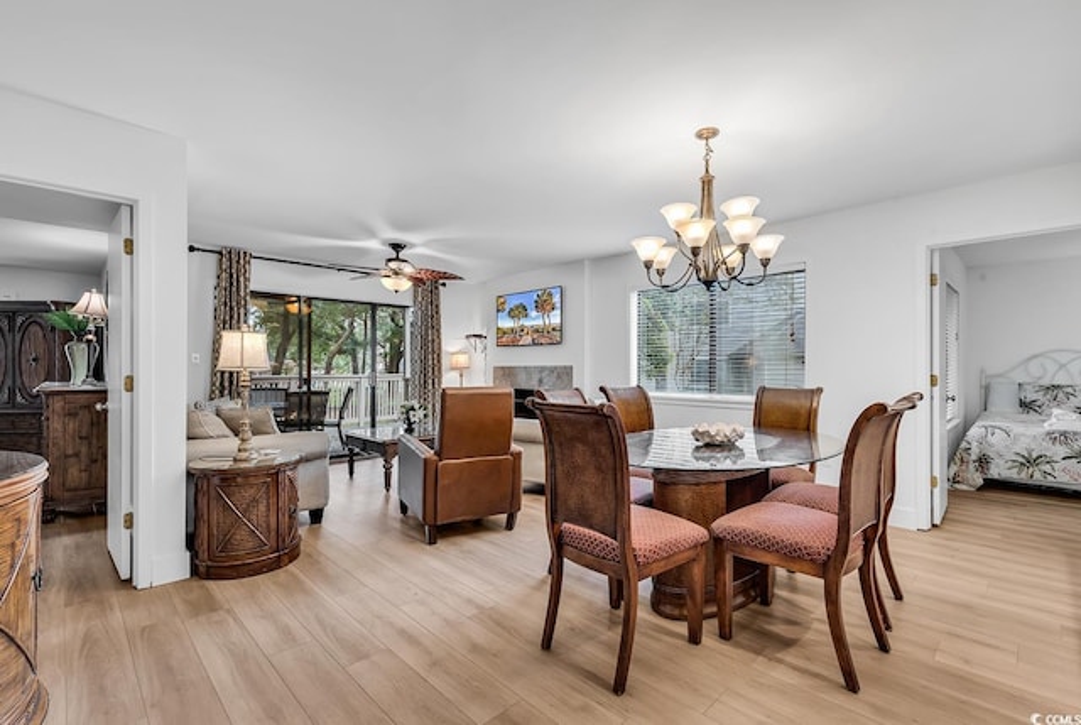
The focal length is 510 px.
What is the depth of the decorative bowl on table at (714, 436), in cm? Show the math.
Edges: (690, 434), (745, 434)
Real size ≈ 28.2 cm
Size in the image = 745 - 690 = 55 px
Distance = focal length · real size / size in the image = 510 · 28.2 / 55 = 261.5 cm
